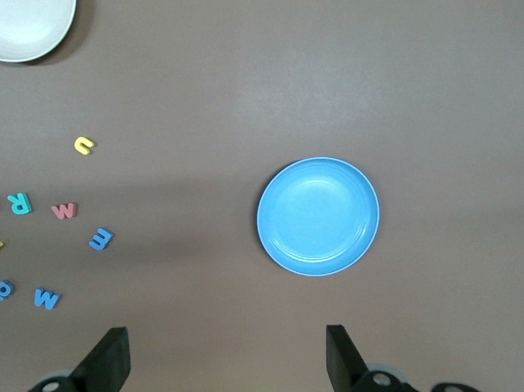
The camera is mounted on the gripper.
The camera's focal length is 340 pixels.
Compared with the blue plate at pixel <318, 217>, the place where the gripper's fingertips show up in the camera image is lower.
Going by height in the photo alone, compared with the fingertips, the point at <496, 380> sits lower.
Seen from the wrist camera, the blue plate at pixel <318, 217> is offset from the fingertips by 5.0 in right.
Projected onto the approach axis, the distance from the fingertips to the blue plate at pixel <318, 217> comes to 15.5 in.
